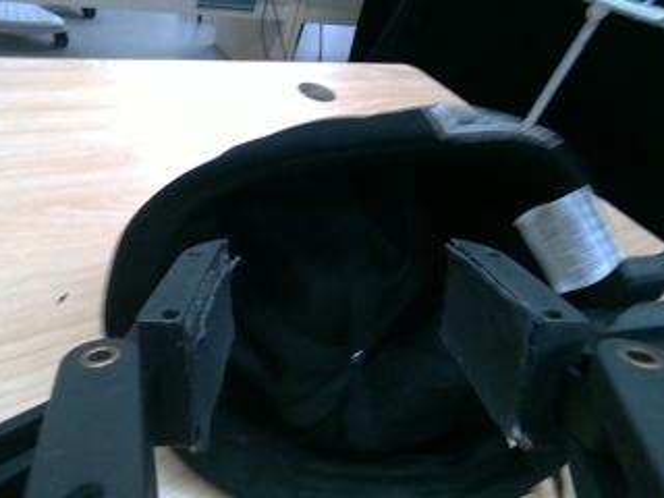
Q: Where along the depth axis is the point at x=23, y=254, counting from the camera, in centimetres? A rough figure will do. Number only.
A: 26
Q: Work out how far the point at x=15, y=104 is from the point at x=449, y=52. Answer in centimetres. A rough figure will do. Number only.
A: 119
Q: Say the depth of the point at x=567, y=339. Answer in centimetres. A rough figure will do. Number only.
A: 7
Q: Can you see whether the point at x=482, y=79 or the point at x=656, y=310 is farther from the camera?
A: point at x=482, y=79
